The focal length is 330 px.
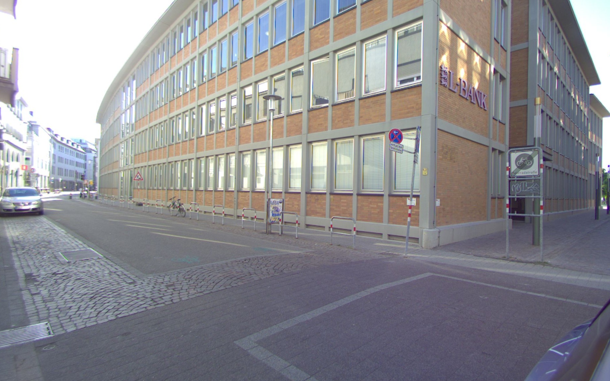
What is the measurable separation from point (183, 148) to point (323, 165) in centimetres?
1322

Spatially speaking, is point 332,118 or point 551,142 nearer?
point 332,118

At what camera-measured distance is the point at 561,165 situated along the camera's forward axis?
77.0ft

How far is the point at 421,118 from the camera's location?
9772 mm

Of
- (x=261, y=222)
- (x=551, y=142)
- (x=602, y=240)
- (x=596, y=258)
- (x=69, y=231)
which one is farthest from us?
(x=551, y=142)

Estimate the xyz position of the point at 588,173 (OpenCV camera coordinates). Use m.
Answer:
(28.69, -1.66, 33.80)

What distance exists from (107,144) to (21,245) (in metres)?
43.7

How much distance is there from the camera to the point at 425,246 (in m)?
9.42

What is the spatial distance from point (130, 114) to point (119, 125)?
520cm

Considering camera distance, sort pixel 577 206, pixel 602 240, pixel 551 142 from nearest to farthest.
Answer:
pixel 602 240 < pixel 551 142 < pixel 577 206

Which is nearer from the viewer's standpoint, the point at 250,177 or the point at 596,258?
the point at 596,258

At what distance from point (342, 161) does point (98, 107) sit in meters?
52.6

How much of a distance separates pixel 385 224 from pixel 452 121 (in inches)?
151

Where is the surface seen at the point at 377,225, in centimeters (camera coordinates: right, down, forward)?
(238, 110, 1080)

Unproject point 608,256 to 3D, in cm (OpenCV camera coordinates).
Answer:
(759, 158, 838)

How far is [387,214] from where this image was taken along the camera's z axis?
1056 centimetres

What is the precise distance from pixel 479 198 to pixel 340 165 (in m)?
5.40

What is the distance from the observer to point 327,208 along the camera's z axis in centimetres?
1235

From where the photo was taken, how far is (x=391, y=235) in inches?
415

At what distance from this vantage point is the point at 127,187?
3389cm

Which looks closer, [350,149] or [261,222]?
[350,149]

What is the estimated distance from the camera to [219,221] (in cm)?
1542

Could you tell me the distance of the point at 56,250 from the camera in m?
7.66
